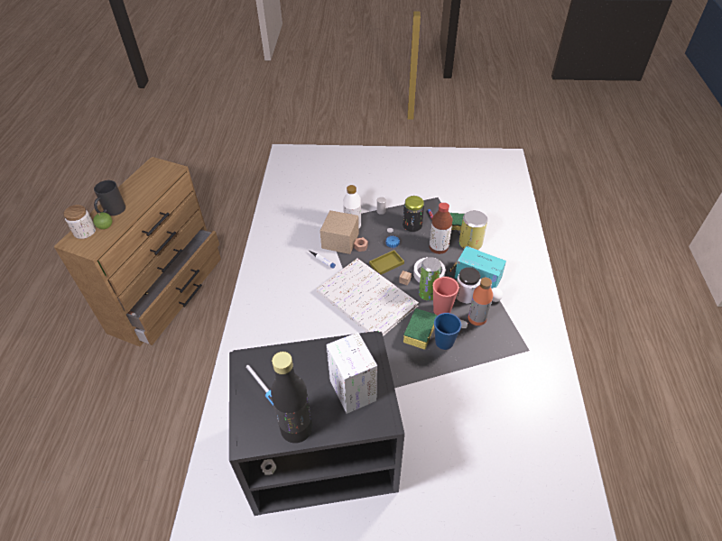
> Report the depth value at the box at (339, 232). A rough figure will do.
~1.7 meters.
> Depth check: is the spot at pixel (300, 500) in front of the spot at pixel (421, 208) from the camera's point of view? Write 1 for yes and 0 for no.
1
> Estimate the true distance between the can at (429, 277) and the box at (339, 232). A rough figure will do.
~0.3 meters.
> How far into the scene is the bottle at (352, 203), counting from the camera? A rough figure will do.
~1.7 meters.
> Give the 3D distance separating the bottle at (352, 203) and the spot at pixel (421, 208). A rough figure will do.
~0.2 meters.
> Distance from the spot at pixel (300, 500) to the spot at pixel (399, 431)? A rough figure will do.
~0.3 meters.
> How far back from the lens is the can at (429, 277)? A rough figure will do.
~1.5 meters.
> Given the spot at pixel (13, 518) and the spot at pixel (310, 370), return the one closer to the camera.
The spot at pixel (310, 370).
